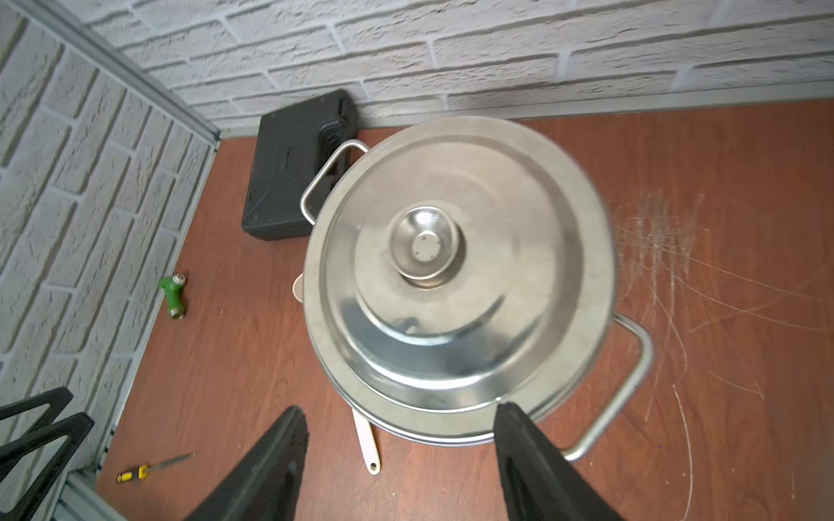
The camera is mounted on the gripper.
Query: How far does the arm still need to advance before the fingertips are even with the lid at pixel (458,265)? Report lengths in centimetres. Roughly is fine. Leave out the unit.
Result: 13
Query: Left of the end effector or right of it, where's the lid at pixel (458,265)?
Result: right
